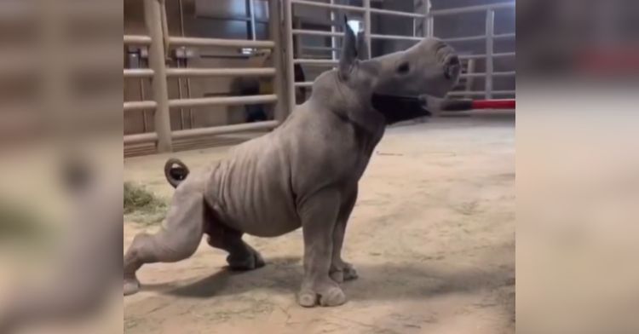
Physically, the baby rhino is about 130 centimetres in length.
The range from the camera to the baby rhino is 292 centimetres.
